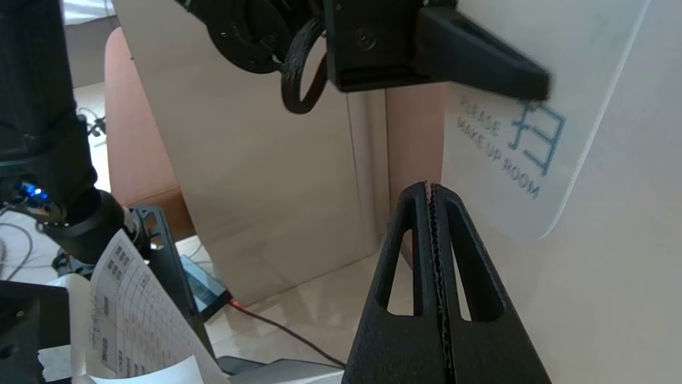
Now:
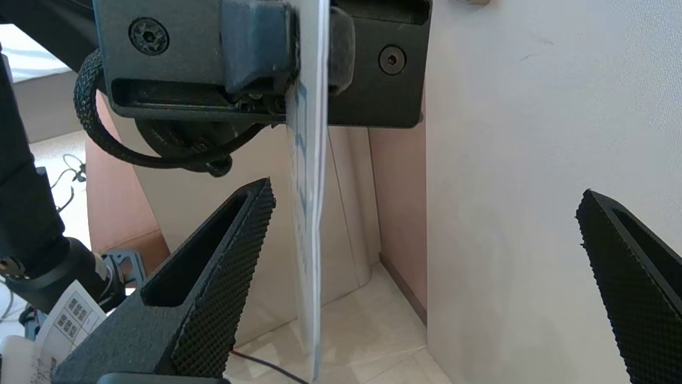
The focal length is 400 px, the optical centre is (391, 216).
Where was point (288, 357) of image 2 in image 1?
[295, 318]
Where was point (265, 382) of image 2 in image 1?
[271, 340]
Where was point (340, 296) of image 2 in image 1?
[347, 263]
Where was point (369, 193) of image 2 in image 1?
[382, 165]
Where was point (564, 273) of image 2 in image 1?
[572, 253]
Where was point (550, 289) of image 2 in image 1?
[557, 268]
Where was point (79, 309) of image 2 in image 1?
[123, 256]
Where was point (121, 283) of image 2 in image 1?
[147, 237]
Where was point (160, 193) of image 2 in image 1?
[181, 152]
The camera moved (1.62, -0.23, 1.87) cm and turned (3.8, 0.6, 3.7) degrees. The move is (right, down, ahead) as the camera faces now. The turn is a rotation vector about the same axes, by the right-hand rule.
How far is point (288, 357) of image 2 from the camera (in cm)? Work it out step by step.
Match in image 1: (295, 318)
Lens distortion: small
With the camera's turn undone = (295, 318) rotated by (-3.8, -0.6, -3.7) degrees = (296, 353)
Parallax in x = 296 - 288 = 8 px, too small to triangulate
Depth by eye ≈ 98.7 cm
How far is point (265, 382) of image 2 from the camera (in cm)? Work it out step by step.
Match in image 1: (271, 340)
Lens distortion: small
With the camera's turn undone = (271, 340) rotated by (-3.8, -0.6, -3.7) degrees = (273, 378)
Parallax in x = 273 - 265 = 8 px, too small to triangulate
Depth by eye ≈ 95.0 cm
